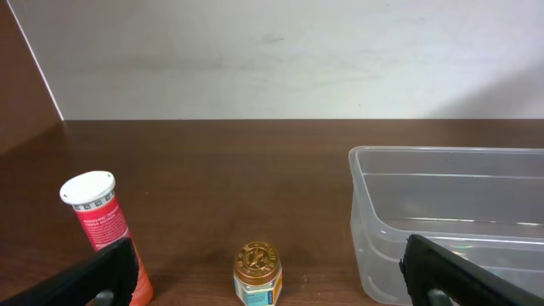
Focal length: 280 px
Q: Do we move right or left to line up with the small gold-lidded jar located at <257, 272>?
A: Left
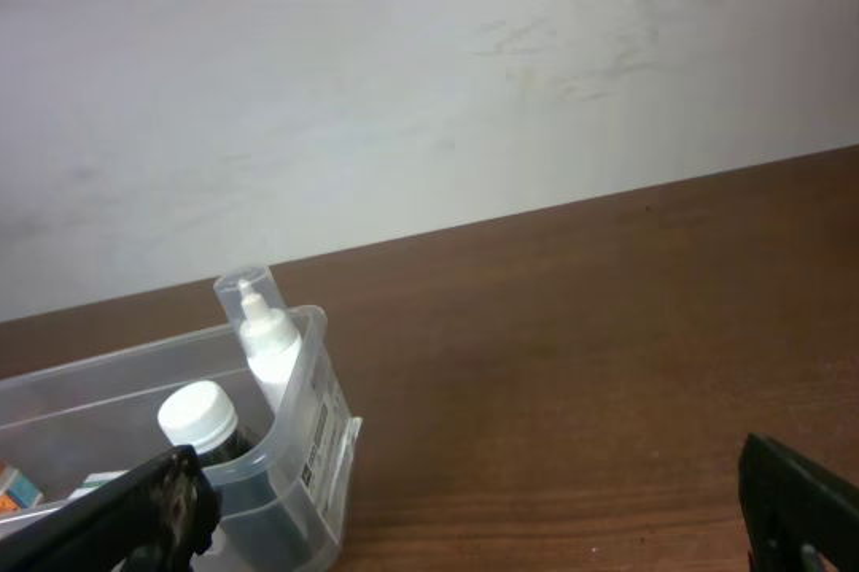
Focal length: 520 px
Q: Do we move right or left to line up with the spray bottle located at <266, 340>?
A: Left
